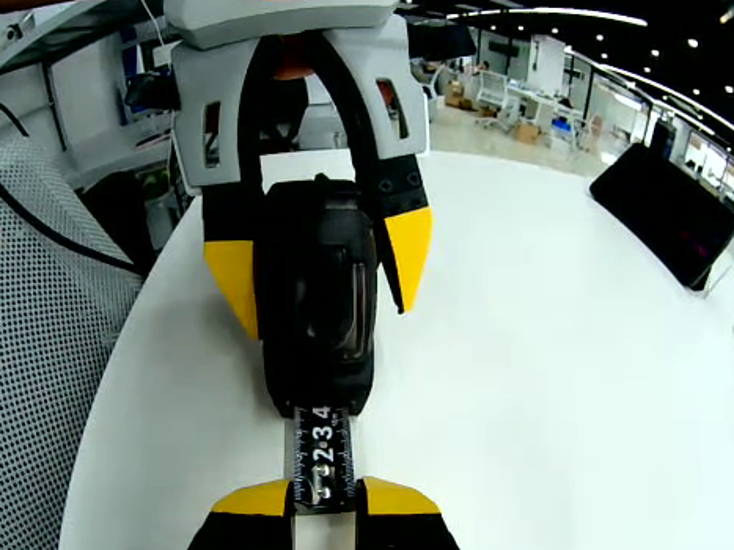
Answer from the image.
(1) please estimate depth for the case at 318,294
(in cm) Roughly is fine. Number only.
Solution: 11
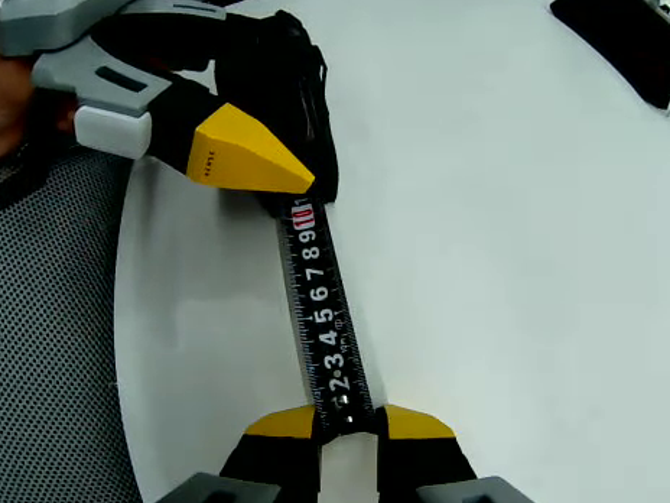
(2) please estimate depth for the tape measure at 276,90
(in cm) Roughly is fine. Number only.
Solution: 13
